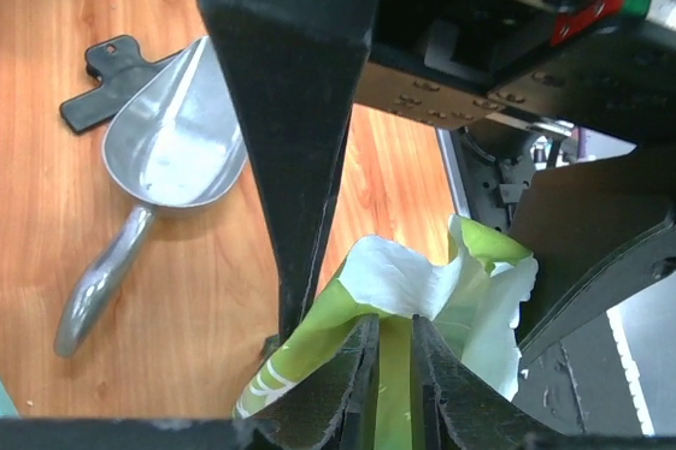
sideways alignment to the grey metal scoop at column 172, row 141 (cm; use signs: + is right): -15
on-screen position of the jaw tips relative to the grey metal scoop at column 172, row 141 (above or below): below
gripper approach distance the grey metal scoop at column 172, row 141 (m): 0.20
